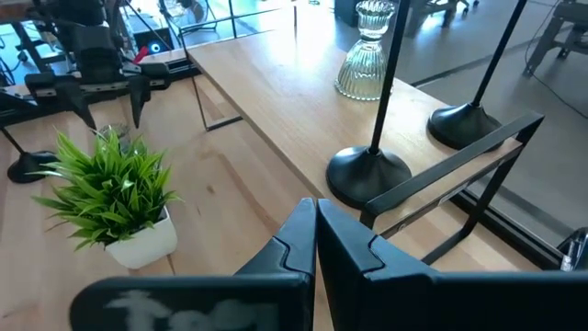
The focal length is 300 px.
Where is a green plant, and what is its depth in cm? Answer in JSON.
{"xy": [111, 201], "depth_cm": 27.3}
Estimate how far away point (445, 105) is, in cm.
32.4
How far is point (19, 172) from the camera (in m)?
0.453
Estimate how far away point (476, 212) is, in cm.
36.0
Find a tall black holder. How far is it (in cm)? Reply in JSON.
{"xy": [460, 123], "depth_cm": 27.1}
